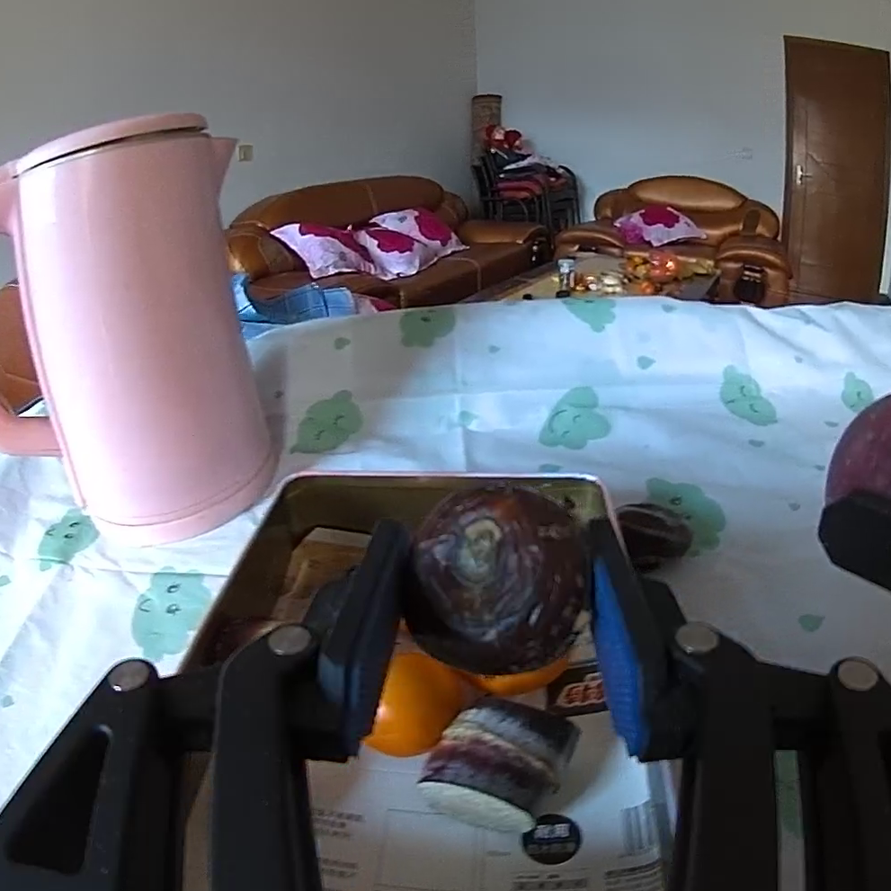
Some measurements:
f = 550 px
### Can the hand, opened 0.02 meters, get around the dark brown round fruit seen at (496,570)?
no

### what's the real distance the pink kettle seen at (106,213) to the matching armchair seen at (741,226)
3.849 meters

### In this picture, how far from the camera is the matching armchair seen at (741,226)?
3.379 meters

